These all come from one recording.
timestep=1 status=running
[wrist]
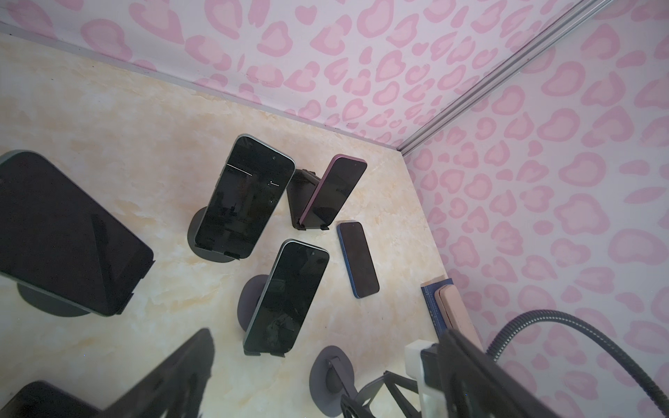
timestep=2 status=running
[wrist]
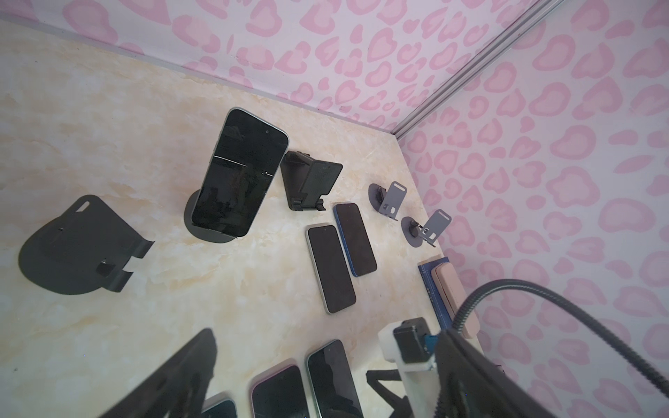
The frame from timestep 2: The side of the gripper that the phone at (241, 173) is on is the left.
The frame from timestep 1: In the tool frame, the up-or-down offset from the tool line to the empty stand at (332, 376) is 290 millimeters down.
